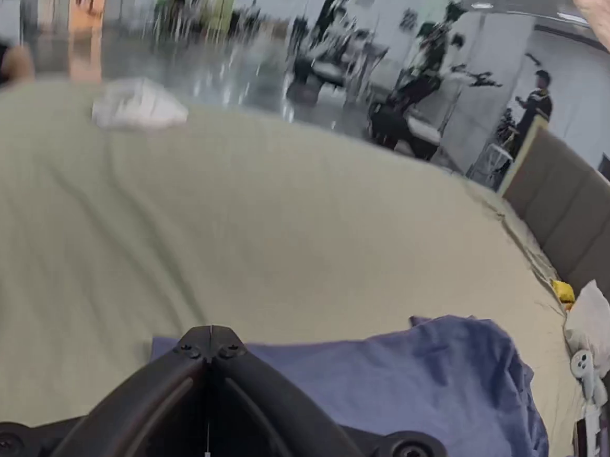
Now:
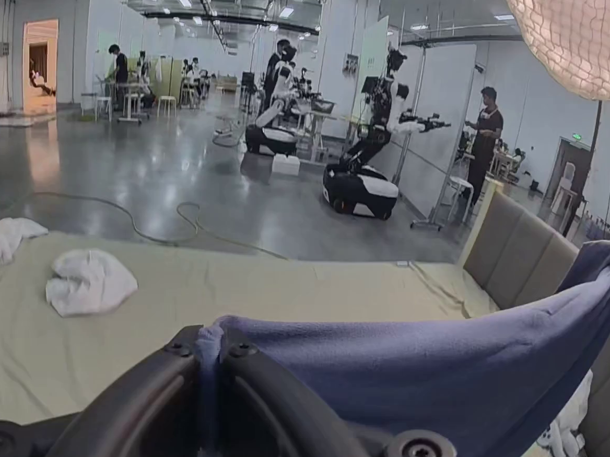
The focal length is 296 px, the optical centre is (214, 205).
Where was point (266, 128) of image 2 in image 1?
[316, 61]
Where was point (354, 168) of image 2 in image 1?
[401, 105]
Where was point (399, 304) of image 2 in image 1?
[446, 195]
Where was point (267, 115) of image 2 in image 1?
[317, 49]
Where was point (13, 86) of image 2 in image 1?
[59, 4]
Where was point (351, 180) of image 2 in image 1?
[396, 117]
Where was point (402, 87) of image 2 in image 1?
[458, 37]
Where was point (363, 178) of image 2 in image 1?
[409, 118]
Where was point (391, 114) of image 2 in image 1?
[444, 61]
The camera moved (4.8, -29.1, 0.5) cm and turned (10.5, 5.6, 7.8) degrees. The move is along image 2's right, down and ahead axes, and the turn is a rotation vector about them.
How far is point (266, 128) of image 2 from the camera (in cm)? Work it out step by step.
Same point in image 1: (316, 61)
Lens distortion: too large to triangulate
Depth by eye ≈ 397.1 cm
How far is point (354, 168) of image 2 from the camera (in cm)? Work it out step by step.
Same point in image 1: (401, 105)
Lens distortion: too large to triangulate
Depth by eye ≈ 250.1 cm
